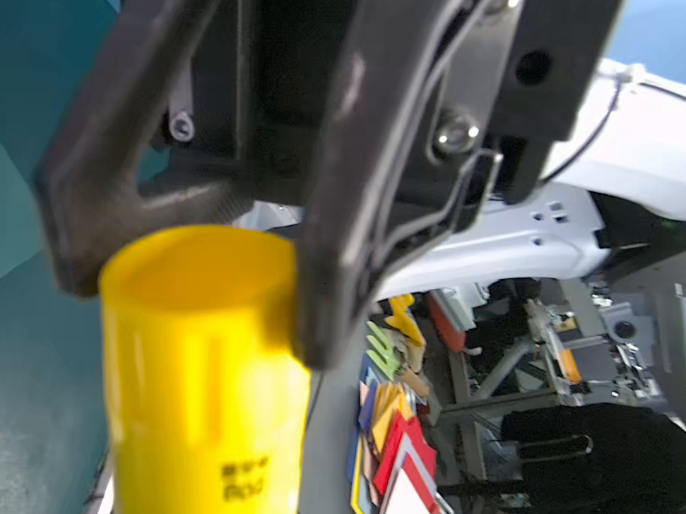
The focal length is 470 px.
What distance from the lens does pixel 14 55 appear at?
33.4cm

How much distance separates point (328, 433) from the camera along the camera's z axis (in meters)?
0.622

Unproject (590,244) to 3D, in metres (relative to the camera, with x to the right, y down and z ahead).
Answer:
(0.171, -0.011, 0.418)

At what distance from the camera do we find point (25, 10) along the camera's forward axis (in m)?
0.359

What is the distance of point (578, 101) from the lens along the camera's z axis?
0.108 m

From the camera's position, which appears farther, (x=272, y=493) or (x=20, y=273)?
(x=20, y=273)

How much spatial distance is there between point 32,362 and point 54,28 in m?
0.298

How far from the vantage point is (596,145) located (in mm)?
307

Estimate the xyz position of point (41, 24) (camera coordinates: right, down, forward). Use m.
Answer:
(-0.275, -0.203, 0.372)

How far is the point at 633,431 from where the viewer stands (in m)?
2.435

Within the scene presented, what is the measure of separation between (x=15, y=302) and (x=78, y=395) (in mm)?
78

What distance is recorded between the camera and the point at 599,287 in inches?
17.40

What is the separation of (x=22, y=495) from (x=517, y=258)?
39.3 centimetres

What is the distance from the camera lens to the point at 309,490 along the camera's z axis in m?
0.548

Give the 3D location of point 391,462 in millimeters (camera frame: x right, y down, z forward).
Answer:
(53, 254, 693)

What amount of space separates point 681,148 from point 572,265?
0.117 metres

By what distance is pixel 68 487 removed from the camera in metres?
0.287

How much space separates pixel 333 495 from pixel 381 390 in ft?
0.638

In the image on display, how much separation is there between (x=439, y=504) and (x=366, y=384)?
201mm
